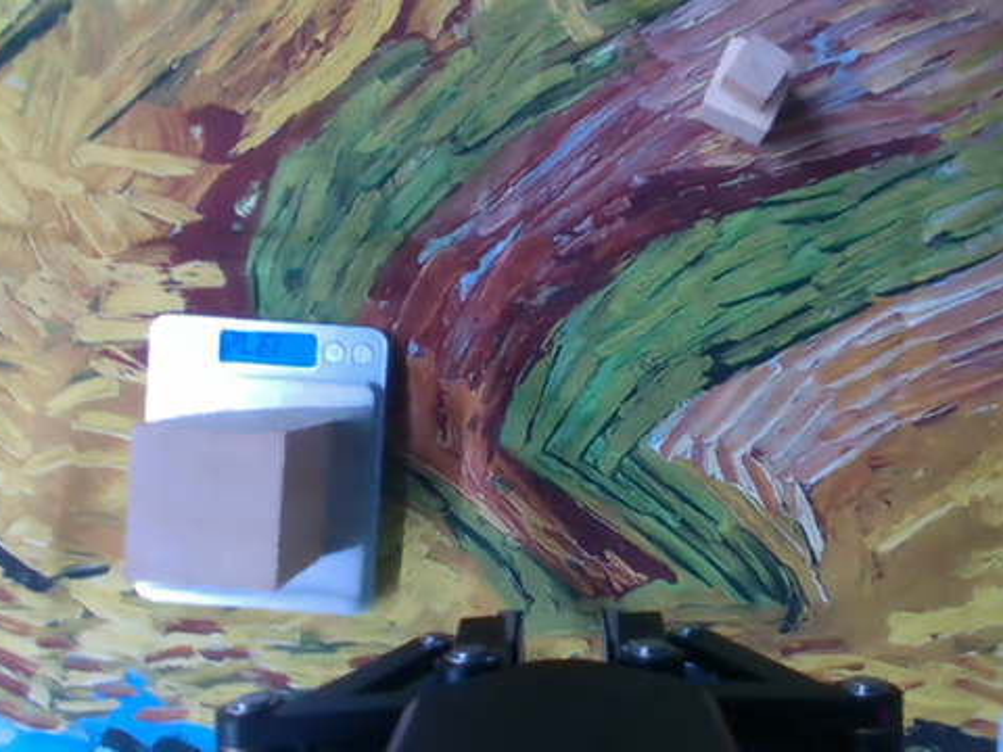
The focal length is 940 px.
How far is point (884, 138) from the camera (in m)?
0.408
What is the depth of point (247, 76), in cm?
42.0
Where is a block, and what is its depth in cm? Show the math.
Location: (228, 468)
Edge pixels: (130, 490), (326, 503)
Size in pixels = sqrt((326 - 130)^2 + (503 - 490)^2) = 196 px
Real size ≈ 7.3 cm
Distance = focal length * real size / size in pixels = 940 * 7.3 / 196 = 35.0 cm
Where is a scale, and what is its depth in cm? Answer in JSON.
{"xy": [228, 364], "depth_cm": 41.1}
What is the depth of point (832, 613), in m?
0.411
